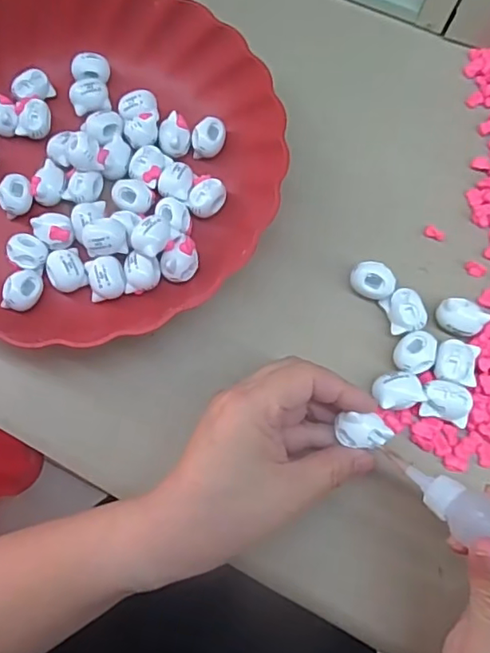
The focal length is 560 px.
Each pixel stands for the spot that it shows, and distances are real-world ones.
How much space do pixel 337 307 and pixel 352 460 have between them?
0.330 feet

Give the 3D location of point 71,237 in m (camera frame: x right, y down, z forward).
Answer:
(-0.107, -0.055, 0.332)

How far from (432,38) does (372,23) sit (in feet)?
0.147

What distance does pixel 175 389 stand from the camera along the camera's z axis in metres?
0.324

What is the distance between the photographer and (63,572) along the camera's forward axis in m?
0.253

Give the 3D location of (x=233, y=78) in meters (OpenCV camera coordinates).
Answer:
(-0.008, -0.160, 0.354)

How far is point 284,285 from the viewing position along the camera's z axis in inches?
13.81

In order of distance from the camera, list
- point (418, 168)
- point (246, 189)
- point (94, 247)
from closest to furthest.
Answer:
1. point (94, 247)
2. point (246, 189)
3. point (418, 168)

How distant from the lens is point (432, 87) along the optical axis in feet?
1.329

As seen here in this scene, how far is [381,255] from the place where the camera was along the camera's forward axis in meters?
0.362

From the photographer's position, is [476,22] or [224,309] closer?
[224,309]

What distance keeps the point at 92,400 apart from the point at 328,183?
0.686ft

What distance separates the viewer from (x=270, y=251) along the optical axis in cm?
34.9

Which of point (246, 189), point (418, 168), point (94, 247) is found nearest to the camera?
point (94, 247)

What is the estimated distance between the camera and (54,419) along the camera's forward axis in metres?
0.311

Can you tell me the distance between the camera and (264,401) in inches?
10.35

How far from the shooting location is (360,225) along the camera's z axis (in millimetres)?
370

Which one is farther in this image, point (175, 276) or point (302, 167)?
point (302, 167)

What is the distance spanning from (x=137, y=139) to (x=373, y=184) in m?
0.160

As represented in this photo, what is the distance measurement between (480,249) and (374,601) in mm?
215

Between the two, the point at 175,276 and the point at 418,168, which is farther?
the point at 418,168

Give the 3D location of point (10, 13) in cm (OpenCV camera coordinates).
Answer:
(-15.6, -20.9, 34.8)

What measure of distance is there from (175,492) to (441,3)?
0.368 metres
